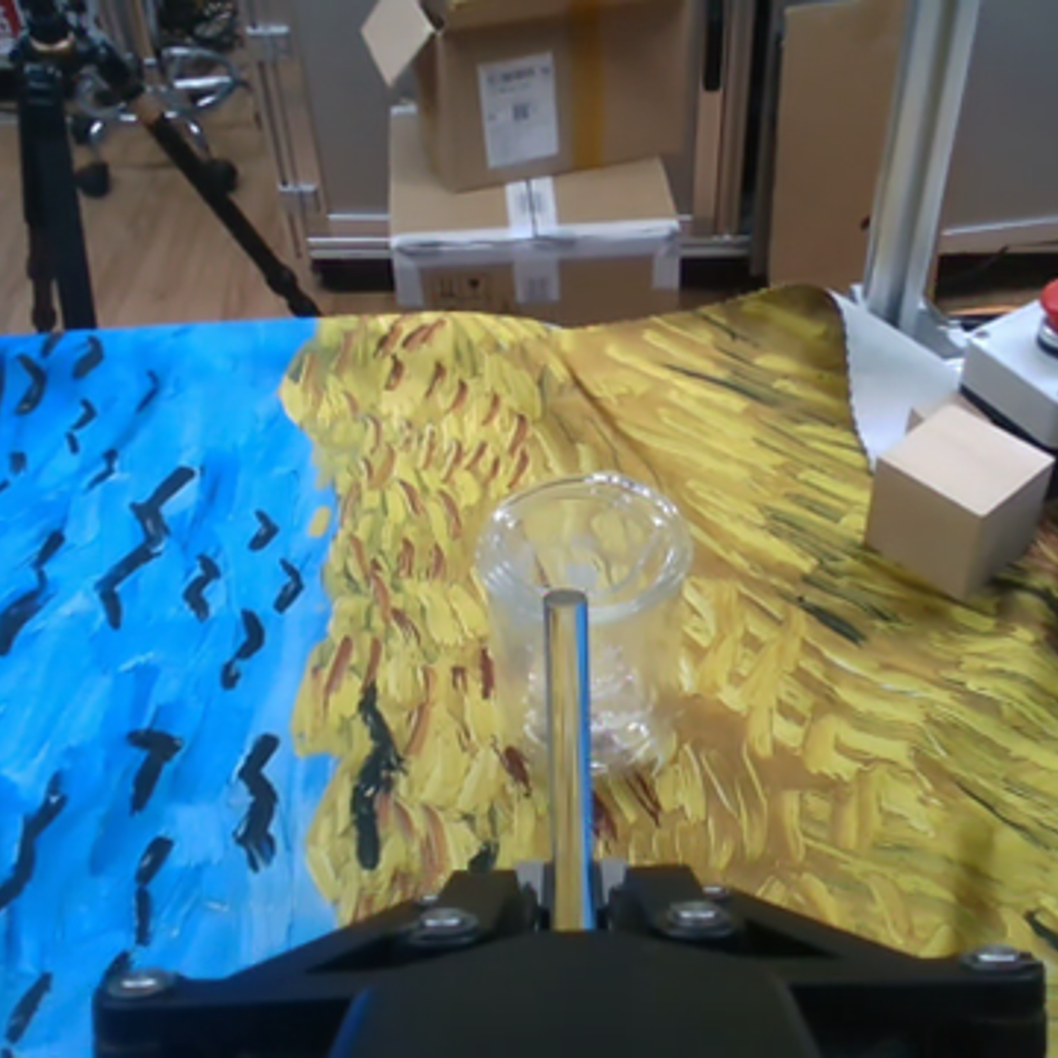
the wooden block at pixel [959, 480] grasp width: 9 cm
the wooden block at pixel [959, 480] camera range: 62 cm
